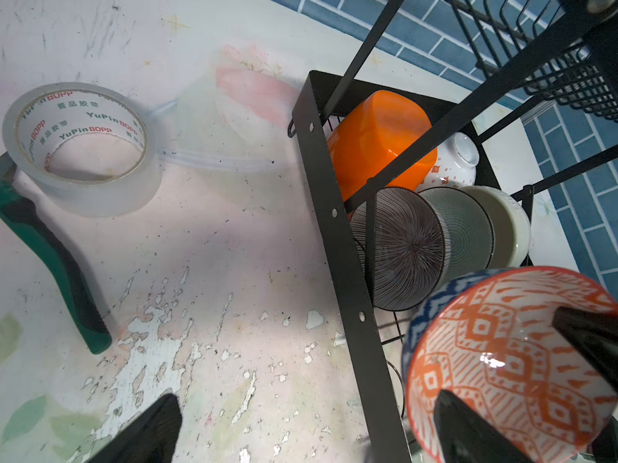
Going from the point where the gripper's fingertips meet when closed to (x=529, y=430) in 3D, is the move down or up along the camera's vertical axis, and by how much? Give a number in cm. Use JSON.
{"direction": "down", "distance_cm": 5.5}

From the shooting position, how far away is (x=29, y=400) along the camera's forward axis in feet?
0.546

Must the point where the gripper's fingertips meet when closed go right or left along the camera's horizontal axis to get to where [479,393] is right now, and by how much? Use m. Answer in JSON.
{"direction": "right", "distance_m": 0.118}

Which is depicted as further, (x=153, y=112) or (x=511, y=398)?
(x=153, y=112)

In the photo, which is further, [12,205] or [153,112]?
[153,112]

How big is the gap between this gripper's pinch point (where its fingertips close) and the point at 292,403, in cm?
17.2

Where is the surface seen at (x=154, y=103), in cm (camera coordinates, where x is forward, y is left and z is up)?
(28.8, 16.7, 12.7)

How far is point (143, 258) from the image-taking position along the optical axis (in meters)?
0.227

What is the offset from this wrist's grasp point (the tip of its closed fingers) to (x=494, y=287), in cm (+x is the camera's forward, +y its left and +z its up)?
(6.1, -11.0, 2.7)

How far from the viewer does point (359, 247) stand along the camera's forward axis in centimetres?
24.8

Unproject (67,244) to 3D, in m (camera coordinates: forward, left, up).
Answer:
(0.209, 0.198, -0.010)

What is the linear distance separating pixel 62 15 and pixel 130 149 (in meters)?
0.158

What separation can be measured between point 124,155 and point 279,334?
22.2cm

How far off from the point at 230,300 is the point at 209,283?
0.082ft

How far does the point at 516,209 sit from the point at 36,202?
1.461 ft

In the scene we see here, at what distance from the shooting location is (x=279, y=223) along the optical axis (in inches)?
11.66

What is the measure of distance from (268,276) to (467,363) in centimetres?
18.3

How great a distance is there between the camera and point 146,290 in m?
0.219

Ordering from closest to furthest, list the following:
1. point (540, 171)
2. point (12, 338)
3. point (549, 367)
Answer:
point (549, 367), point (12, 338), point (540, 171)

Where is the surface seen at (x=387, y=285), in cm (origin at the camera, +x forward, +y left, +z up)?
(28.1, -8.5, -5.7)

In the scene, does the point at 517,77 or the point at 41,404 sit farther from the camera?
the point at 41,404

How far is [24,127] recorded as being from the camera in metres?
0.195

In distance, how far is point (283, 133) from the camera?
0.348 meters

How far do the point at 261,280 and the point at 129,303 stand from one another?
11.4cm

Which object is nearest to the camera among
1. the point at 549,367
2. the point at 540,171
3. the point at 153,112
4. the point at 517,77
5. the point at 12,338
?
the point at 517,77

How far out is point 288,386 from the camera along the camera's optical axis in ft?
0.778

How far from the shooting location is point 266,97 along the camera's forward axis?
0.358 metres
